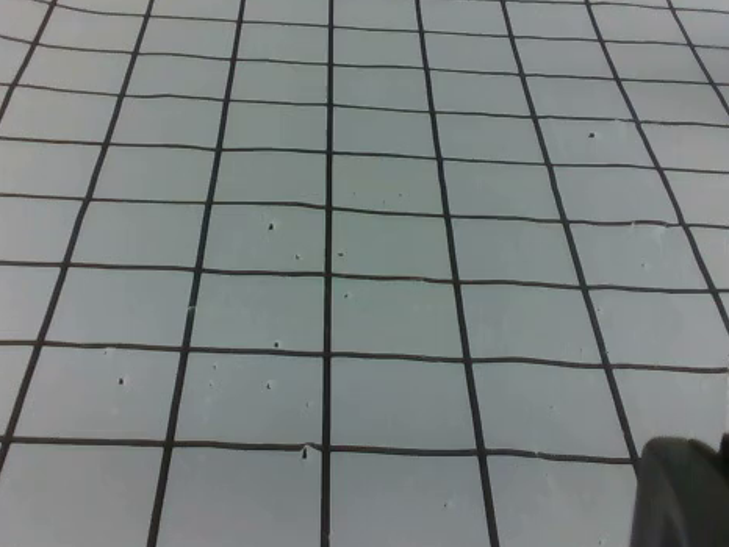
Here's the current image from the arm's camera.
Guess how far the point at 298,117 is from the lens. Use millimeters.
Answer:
435 millimeters.
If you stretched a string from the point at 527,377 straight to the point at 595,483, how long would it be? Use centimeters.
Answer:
5 centimeters.
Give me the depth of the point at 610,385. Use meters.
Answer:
0.33 meters.
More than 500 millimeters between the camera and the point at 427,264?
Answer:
No.
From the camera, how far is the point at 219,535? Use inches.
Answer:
11 inches.
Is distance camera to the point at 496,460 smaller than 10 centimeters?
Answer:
No.
